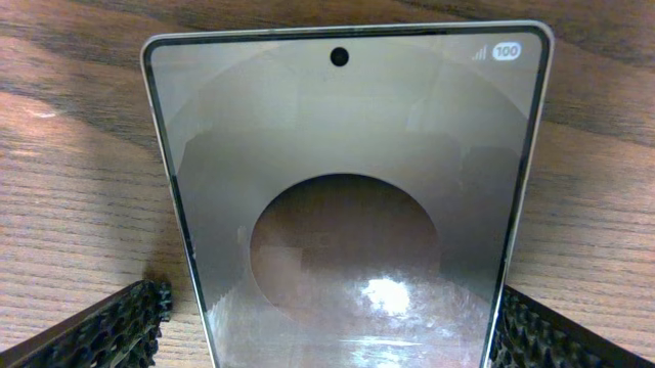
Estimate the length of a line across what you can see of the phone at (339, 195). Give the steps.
Physical span ≈ 8.0 cm
Endpoints: (173, 198), (523, 193)
Apparent span = √((523 - 173)² + (198 - 193)²) = 350 px
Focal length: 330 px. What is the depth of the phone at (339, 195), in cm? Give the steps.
Depth = focal length · physical span / apparent span = 330 · 8.0 / 350 = 7.5 cm
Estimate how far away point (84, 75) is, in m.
0.07
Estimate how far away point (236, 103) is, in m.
0.07
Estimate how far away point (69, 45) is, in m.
0.07
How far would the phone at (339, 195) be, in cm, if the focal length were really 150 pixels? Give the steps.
Depth = focal length · physical span / apparent span = 150 · 8.0 / 350 = 3.4 cm
